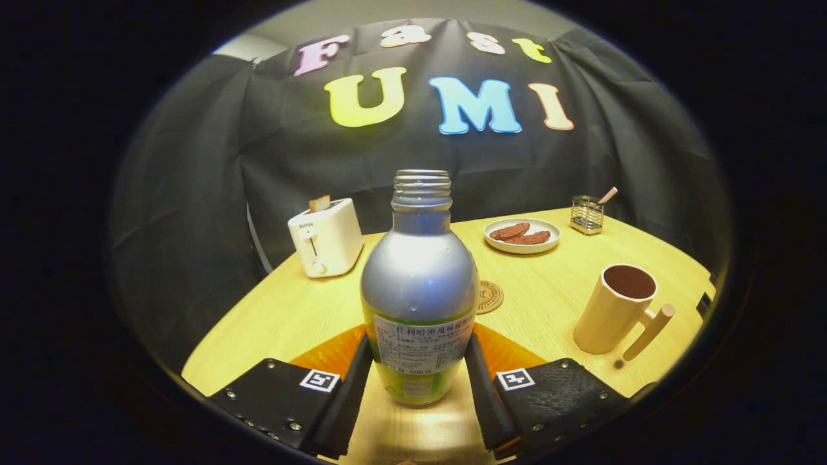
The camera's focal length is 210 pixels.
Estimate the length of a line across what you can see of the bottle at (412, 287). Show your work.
Real size ≈ 5.6 cm
Opposite edges: (360, 287), (478, 287)
Apparent size = 478 - 360 = 118 px
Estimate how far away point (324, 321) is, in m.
0.29
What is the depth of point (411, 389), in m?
0.11
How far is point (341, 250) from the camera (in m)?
0.42
